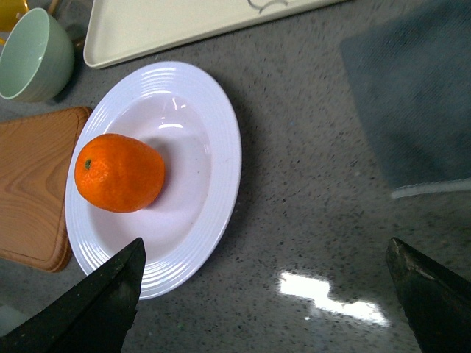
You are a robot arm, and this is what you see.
Q: In image coordinates, is the plate at (169, 106) located right or left of the grey cloth at (408, 66)?
A: left
Q: What depth direction, closer to the camera or farther from it, takes the plate at (169, 106) to the grey cloth at (408, 66)?
A: closer
Q: Down or up in the image: which way moves the gripper away from the grey cloth at (408, 66)?
A: down
